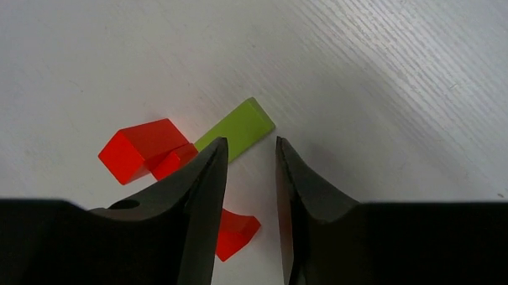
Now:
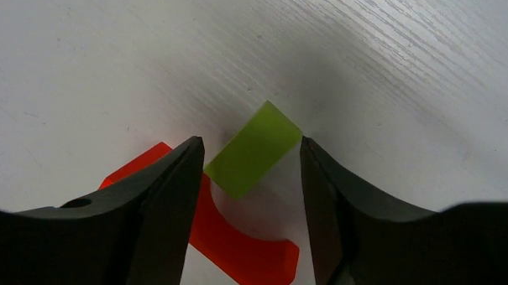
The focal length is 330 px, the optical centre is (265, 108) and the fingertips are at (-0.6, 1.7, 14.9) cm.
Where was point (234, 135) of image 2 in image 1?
[222, 120]
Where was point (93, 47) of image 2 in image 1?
[130, 37]
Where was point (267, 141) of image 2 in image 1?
[245, 128]
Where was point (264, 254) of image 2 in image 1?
[230, 222]
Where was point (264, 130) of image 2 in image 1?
[244, 120]
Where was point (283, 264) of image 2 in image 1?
[242, 232]
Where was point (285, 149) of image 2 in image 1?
[258, 139]
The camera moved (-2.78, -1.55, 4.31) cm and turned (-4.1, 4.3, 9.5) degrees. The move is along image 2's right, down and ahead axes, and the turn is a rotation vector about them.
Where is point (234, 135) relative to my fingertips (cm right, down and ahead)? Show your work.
Match in image 1: (222, 120)
Lens distortion: small
Corrected for the turn = (222, 120) rotated by (4.1, -4.3, -9.5) degrees = (197, 106)
Shift in x = 197 - 234 = -37 px
Pixels from centre = 197 - 265 = -68 px
Depth = (focal length * move right - pixels from centre * move ahead) / shift = (330 * (-2.78) - (-68) * 4.31) / (-37) = (-917.4 - (-293.08)) / (-37) = -624.32 / (-37) = 16.9 cm
Right of the camera = (x - centre x) * depth / focal length = (234 - 265) * 16.9 / 330 = -1.6 cm
Down from the camera = (y - centre y) * depth / focal length = (135 - 108) * 16.9 / 330 = 1.4 cm
From the fingertips = (right, down, depth) - fingertips = (-1.6, 1.4, 16.9) - (-0.6, 1.7, 14.9) = (-1.0, -0.3, 2.0) cm
If I closed now, would that point be between the fingertips? maybe
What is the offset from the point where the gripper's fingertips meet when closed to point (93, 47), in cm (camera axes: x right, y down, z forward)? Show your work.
Match in image 1: (130, 37)
Lens distortion: small
Corrected for the turn = (130, 37) rotated by (4.1, -4.3, -9.5) degrees = (85, 36)
Shift in y = 36 - 47 = -11 px
Pixels from centre = 36 - 108 = -72 px
Depth = (focal length * move down - pixels from centre * move ahead) / shift = (330 * (-1.55) - (-72) * 4.31) / (-11) = (-511.5 - (-310.32)) / (-11) = -201.18 / (-11) = 18.3 cm
Right of the camera = (x - centre x) * depth / focal length = (93 - 265) * 18.3 / 330 = -9.5 cm
Down from the camera = (y - centre y) * depth / focal length = (47 - 108) * 18.3 / 330 = -3.4 cm
From the fingertips = (right, down, depth) - fingertips = (-9.5, -3.4, 18.3) - (-0.6, 1.7, 14.9) = (-8.9, -5.1, 3.4) cm
If I closed now, would that point be between the fingertips? no
